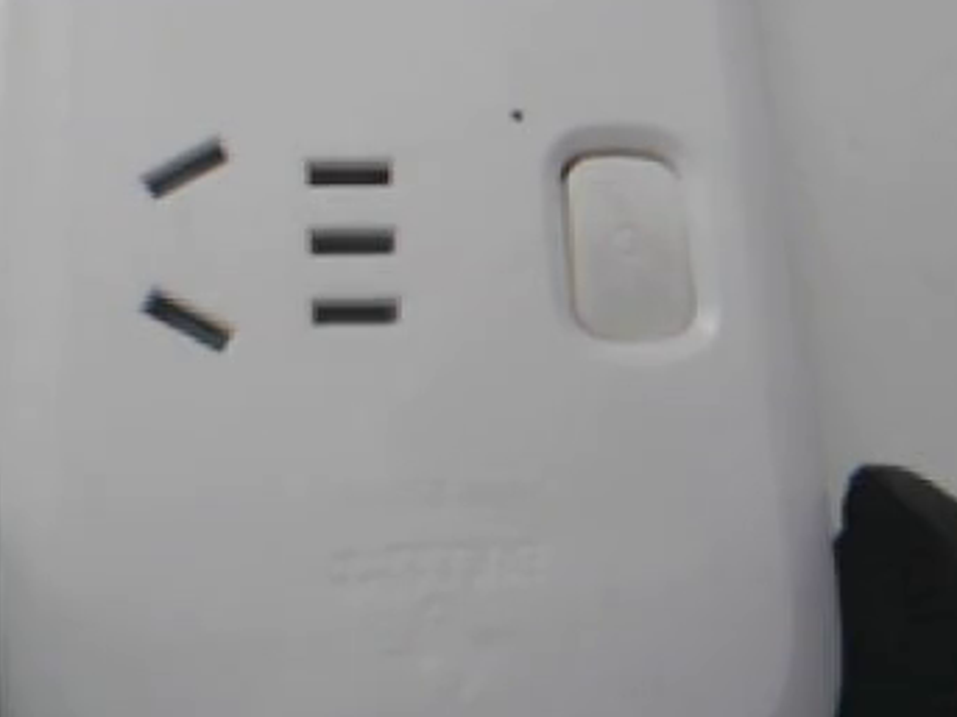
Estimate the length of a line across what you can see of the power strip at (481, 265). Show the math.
Physical span ≈ 7.0 cm
Opposite edges: (9, 265), (782, 265)
Apparent span = 782 - 9 = 773 px
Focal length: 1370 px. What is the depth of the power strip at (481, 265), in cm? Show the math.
Distance from the camera = focal length × physical span / apparent span = 1370 × 7.0 / 773 = 12.4 cm
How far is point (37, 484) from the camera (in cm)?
11.2
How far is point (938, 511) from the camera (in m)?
0.108
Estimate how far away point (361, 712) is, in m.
0.108
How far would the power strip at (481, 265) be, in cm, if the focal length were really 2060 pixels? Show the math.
Distance from the camera = focal length × physical span / apparent span = 2060 × 7.0 / 773 = 18.7 cm
